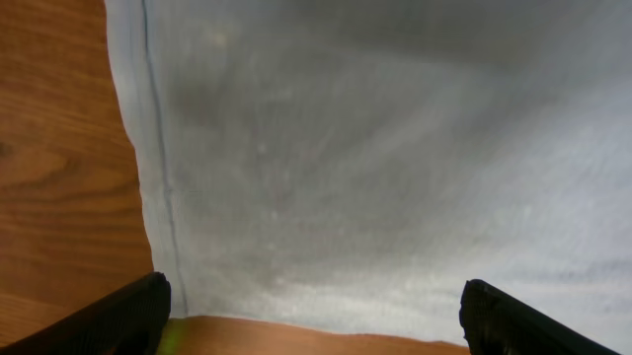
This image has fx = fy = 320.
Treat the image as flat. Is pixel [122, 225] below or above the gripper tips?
above
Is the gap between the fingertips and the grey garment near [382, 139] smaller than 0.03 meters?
no
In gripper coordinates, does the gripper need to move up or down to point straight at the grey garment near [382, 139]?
up
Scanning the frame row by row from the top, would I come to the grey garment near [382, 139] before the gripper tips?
yes
